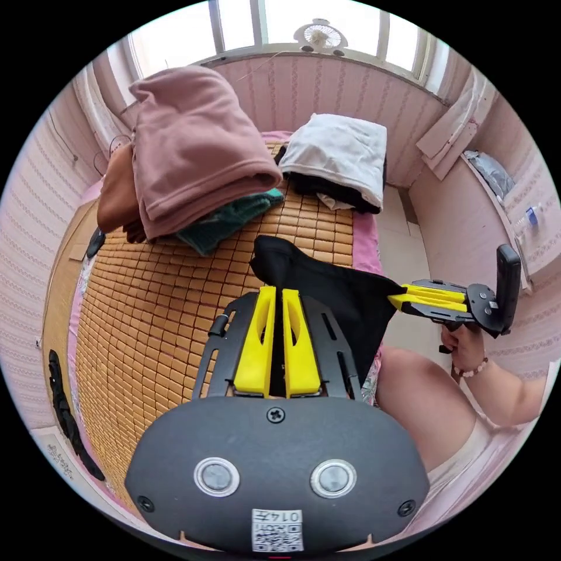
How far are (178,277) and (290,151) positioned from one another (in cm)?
39.7

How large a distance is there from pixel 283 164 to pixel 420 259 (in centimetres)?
135.7

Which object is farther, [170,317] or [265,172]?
[170,317]

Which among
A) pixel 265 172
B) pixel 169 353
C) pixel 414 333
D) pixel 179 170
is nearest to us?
pixel 179 170

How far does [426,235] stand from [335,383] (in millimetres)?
1681

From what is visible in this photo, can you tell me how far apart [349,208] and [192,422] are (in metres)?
0.44

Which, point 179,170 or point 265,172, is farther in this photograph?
point 265,172

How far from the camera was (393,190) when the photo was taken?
1290 mm

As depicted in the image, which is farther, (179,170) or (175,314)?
(175,314)

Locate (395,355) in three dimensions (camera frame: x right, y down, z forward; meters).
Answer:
(0.258, 0.158, 0.304)

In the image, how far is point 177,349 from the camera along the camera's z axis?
27.9 cm

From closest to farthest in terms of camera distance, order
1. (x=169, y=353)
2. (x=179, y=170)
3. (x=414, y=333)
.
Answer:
(x=179, y=170) → (x=169, y=353) → (x=414, y=333)

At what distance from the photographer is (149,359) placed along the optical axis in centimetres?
27.3

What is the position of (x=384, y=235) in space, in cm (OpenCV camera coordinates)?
(80.9, -40.2, 113.3)

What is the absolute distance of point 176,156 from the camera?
160mm

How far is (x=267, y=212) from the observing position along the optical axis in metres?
0.36

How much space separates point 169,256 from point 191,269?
8.7 cm

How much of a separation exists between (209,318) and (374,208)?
0.43 meters

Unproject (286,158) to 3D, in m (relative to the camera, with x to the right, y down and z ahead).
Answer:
(0.009, -0.308, 0.326)

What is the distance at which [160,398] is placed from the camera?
0.25 metres

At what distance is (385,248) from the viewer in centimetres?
110.2

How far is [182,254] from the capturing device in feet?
1.11

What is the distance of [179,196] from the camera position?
18.3 cm
